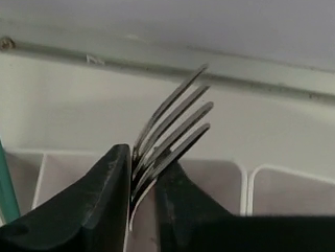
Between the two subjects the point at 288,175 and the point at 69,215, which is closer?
the point at 69,215

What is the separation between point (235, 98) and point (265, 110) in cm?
2.6

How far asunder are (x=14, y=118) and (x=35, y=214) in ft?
0.81

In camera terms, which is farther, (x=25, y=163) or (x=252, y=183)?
(x=25, y=163)

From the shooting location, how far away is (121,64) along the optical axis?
334 mm

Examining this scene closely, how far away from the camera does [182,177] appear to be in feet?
0.36

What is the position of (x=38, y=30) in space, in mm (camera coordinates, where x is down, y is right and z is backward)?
(-80, -109, -337)

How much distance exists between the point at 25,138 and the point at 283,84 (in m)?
0.21

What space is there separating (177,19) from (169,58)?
3.8 centimetres

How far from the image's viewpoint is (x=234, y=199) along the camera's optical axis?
17.6cm

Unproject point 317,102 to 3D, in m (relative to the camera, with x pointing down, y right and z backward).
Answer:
(-0.019, 0.122, -0.333)

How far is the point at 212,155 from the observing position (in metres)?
0.32

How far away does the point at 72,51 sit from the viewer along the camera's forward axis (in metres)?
0.33

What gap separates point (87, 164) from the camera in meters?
0.22

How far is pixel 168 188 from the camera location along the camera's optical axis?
0.329ft

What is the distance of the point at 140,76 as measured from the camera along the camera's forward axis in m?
0.33
